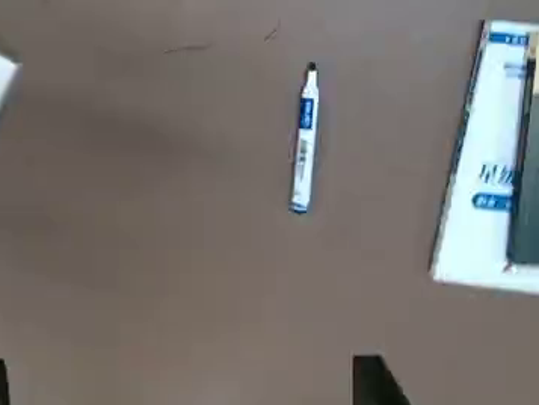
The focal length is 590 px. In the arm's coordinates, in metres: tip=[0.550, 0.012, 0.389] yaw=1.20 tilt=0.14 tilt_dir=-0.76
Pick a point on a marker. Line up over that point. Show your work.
Marker: at (304, 157)
Going straight down, the gripper lands at: (232, 112)
Gap right in the picture ~ 0.065 m
Gap up in the picture ~ -0.039 m
Picture right, in the arm's axes = (cos(yaw), sin(yaw)) = (cos(1.20), sin(1.20)) = (0.362, 0.932)
Picture up, in the arm's axes = (-sin(yaw), cos(yaw)) = (-0.932, 0.362)
Move = gap right * picture right + gap up * picture up = 0.065 * (0.362, 0.932) + (-0.039) * (-0.932, 0.362) = (0.060, 0.046) m
New position = tip + move = (0.550, 0.012) + (0.060, 0.046) = (0.610, 0.058) m
Length of the move = sqrt(0.060**2 + 0.046**2) = 0.076 m
Already lined up (within 0.02 m)? 0.076 >= 0.02, so no
